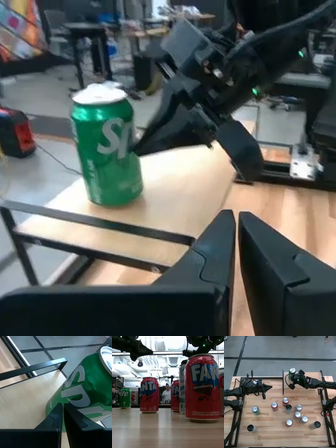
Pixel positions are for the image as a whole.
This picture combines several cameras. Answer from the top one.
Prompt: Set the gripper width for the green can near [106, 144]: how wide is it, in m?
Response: Side to side, the width of the green can near [106, 144] is about 0.06 meters.

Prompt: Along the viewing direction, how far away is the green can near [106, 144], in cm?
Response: Seen from the camera, the green can near [106, 144] lies at a depth of 31 centimeters.

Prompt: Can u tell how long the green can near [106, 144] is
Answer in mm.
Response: Along its longest axis, the green can near [106, 144] measures 136 millimeters.

